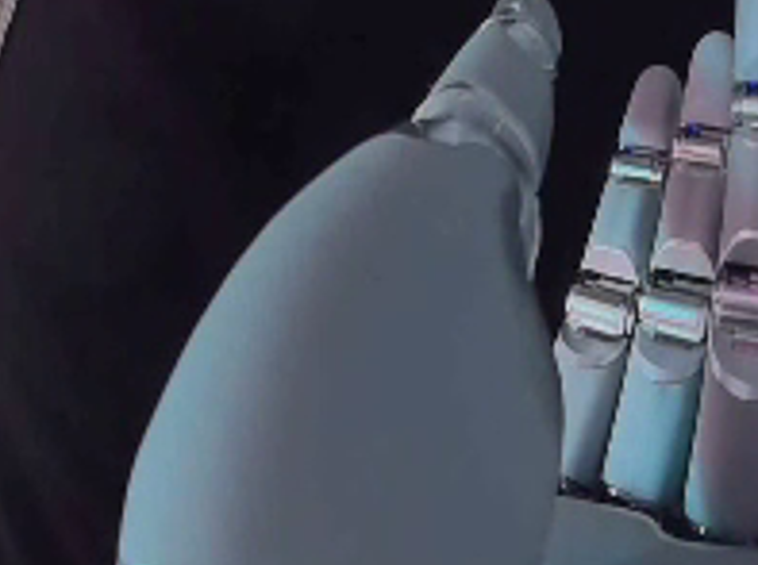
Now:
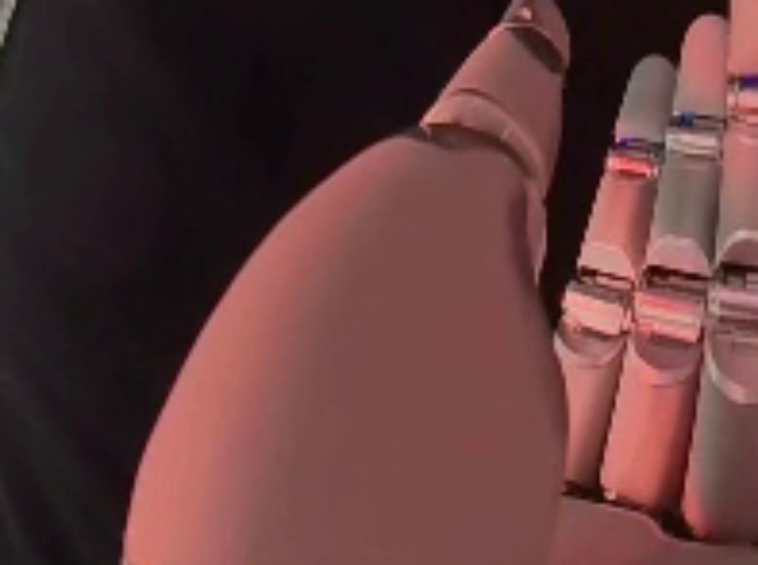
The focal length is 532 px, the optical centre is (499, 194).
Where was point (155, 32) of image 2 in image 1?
[152, 46]
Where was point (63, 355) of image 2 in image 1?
[58, 364]
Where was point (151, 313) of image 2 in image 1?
[147, 326]
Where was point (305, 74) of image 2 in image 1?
[302, 94]
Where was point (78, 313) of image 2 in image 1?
[73, 323]
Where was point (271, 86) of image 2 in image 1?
[267, 104]
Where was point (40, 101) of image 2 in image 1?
[36, 110]
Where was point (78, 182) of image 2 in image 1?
[74, 193]
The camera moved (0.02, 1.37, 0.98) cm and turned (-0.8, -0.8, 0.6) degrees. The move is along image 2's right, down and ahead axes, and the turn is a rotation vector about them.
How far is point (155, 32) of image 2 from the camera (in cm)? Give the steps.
In image 1: (152, 46)
Lens distortion: too large to triangulate
Depth ≈ 77.2 cm
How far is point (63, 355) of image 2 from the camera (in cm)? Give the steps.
In image 1: (58, 364)
Lens distortion: too large to triangulate
Depth ≈ 76.4 cm
